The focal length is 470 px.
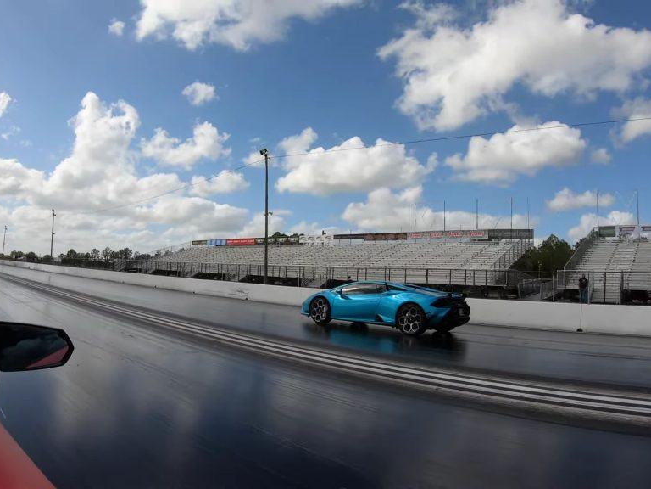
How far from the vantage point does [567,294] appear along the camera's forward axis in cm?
2998

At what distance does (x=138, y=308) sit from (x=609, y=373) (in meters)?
12.5

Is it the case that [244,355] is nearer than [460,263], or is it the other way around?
[244,355]

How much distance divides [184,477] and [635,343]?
1169 cm

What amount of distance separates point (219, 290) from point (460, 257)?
2816cm

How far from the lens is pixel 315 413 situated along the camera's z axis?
4729 mm

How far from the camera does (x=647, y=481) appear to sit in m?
3.49

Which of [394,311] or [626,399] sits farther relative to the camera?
[394,311]

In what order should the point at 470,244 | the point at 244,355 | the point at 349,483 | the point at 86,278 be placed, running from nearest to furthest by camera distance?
the point at 349,483 → the point at 244,355 → the point at 86,278 → the point at 470,244

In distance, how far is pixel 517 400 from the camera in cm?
558

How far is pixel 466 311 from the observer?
447 inches

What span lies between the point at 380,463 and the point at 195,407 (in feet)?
6.78

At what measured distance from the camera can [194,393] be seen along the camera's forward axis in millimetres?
5246

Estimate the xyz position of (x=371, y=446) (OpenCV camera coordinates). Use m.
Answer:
(0.38, 1.68, 3.92)

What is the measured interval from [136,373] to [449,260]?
139 feet

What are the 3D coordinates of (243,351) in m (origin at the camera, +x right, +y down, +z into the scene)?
(-1.41, 1.85, 8.02)

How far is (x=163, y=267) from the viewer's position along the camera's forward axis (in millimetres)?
52386

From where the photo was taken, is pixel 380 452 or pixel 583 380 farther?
pixel 583 380

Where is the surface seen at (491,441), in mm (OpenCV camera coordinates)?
(1447, 1729, 4168)

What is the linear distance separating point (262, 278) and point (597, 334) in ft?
94.7

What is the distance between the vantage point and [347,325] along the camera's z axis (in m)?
12.8

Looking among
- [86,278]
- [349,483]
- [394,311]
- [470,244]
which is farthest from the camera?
[470,244]

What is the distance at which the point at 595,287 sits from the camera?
88.7 feet
